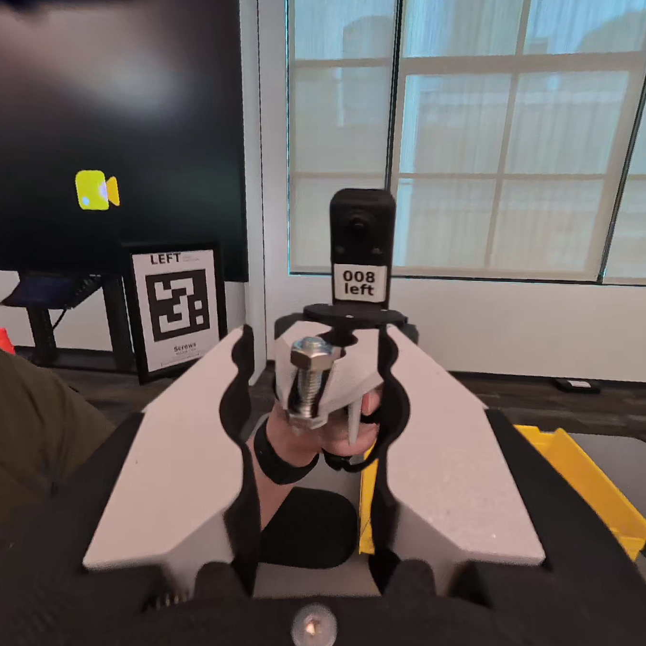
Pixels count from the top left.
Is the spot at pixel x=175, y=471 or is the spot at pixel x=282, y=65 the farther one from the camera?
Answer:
The spot at pixel x=282, y=65.
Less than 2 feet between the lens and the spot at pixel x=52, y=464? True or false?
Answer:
True.
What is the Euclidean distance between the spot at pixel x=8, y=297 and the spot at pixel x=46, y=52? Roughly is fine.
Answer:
3 feet.
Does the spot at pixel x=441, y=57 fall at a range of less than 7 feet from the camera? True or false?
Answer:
False.
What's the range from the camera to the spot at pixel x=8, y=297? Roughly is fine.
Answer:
5 feet.
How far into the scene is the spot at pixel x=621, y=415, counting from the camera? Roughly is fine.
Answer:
8 feet.
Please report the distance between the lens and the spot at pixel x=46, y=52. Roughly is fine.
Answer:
5 feet.
